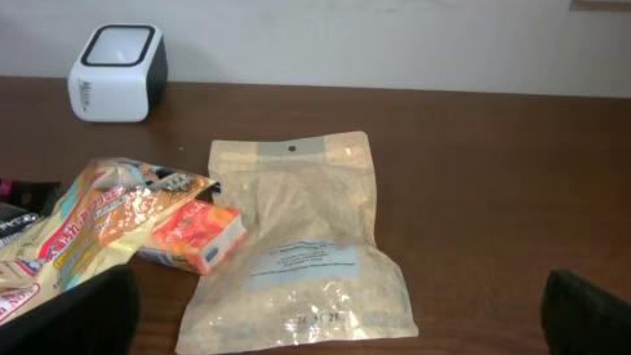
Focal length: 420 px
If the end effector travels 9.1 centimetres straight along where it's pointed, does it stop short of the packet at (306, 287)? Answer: yep
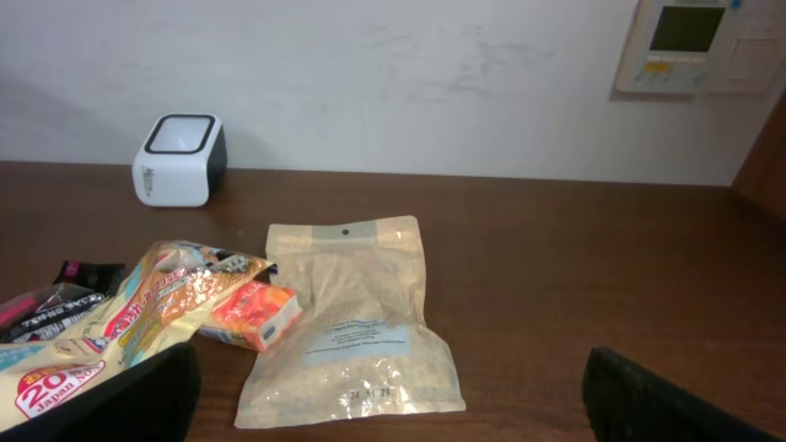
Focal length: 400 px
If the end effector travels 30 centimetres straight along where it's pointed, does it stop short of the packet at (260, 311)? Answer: nope
